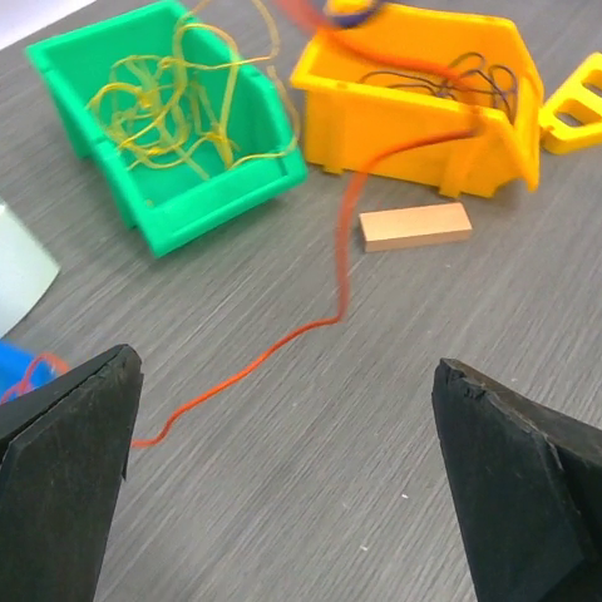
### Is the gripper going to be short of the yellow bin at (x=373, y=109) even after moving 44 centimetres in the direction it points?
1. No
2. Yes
1

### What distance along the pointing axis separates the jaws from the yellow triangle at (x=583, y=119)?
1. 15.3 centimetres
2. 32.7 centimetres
2

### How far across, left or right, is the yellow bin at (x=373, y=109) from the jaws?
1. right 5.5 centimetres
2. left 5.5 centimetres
1

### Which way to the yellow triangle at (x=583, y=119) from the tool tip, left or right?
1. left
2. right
2

